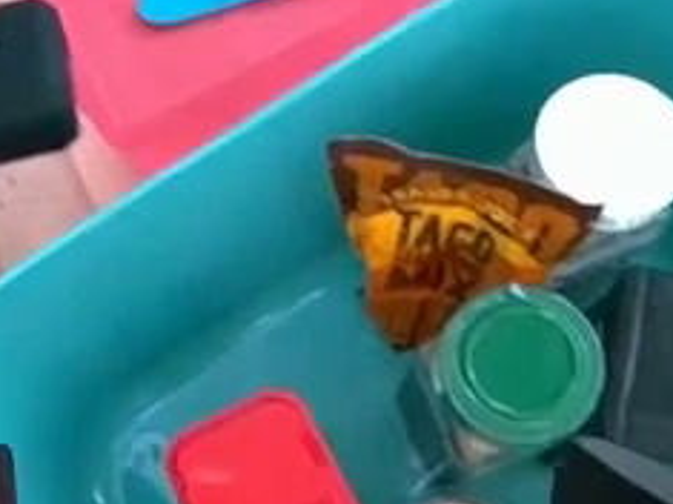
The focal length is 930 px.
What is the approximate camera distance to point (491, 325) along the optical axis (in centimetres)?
26.8

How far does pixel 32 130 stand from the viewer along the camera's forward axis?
0.997 ft

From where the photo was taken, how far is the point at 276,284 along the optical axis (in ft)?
1.21

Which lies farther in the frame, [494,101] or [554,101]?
[494,101]

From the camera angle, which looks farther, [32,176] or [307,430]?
[32,176]

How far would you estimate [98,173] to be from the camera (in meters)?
0.40

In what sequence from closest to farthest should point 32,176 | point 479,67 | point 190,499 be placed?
1. point 190,499
2. point 479,67
3. point 32,176

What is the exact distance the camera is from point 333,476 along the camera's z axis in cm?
27.8

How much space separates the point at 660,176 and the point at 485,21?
0.07 meters

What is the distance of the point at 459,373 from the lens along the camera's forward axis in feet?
0.86

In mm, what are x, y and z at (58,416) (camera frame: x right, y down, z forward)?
(-99, 58, 320)

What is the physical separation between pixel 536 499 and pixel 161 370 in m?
0.15

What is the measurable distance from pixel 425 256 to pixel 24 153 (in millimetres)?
139

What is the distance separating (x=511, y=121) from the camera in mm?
366

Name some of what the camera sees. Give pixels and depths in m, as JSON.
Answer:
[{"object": "white-lidded jar", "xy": [611, 141], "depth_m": 0.289}, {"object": "green-lidded jar", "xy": [525, 365], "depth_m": 0.264}, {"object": "bin", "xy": [24, 327], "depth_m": 0.280}, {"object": "brown foil pouch", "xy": [436, 241], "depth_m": 0.313}]

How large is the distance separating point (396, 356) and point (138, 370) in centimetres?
10.1

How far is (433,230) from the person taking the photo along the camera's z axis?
0.31 meters

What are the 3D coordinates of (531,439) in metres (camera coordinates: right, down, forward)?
(0.052, 0.051, 0.257)
